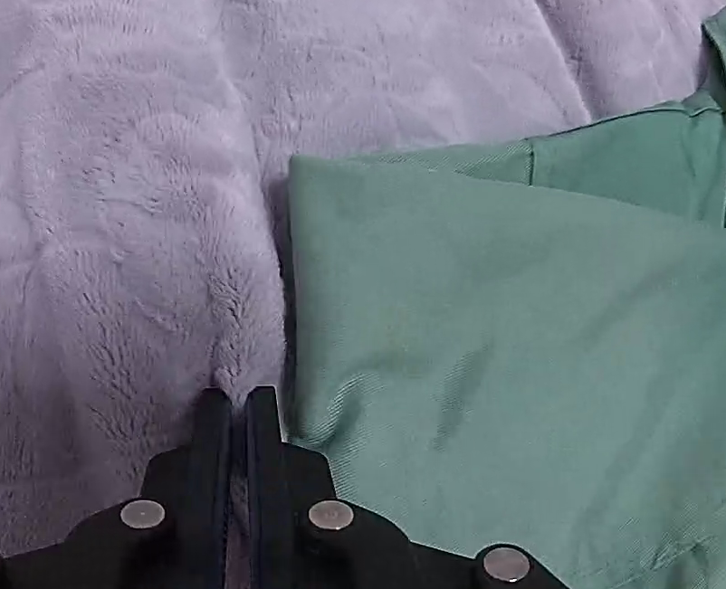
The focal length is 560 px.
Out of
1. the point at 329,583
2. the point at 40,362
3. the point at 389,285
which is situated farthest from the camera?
the point at 389,285

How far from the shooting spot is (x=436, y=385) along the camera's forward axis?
13.0 cm

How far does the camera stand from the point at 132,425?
0.104 meters

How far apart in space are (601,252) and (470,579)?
0.378ft

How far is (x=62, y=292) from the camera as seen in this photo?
0.328 feet

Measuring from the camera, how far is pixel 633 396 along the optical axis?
162mm

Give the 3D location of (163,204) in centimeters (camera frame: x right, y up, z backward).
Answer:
(-4.1, 1.8, -10.9)

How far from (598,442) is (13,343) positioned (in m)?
0.155

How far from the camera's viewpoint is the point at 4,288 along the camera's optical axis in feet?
0.324

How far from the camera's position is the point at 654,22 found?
0.714ft

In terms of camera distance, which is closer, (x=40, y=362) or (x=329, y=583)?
(x=329, y=583)

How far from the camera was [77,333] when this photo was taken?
10.0cm

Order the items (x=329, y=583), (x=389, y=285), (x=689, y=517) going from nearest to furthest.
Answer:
(x=329, y=583) < (x=389, y=285) < (x=689, y=517)

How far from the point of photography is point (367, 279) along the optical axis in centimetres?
12.5

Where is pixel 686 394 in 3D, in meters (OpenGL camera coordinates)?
(0.119, -0.037, -0.178)

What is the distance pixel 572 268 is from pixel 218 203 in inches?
3.89

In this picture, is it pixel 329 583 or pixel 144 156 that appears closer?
pixel 329 583

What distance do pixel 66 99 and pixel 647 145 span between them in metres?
0.184

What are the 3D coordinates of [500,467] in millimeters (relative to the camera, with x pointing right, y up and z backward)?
(36, -43, -135)

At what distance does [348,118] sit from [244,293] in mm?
53

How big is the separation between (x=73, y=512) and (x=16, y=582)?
0.045 m

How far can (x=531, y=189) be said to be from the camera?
0.150m
